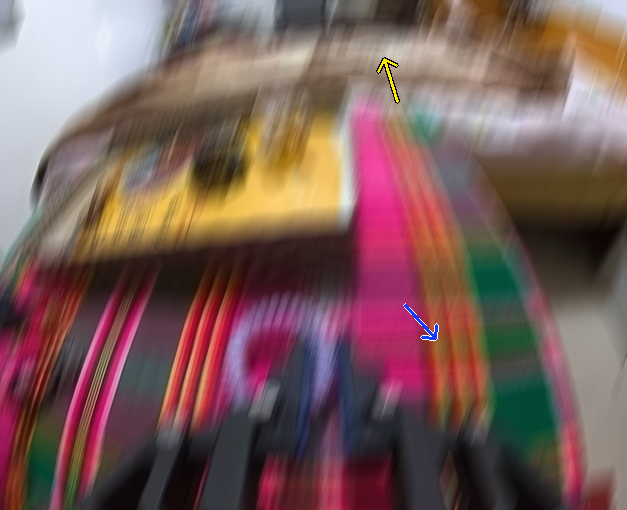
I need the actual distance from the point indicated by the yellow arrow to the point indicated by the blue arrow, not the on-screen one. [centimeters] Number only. 97.0
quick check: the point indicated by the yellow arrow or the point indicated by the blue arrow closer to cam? point indicated by the blue arrow
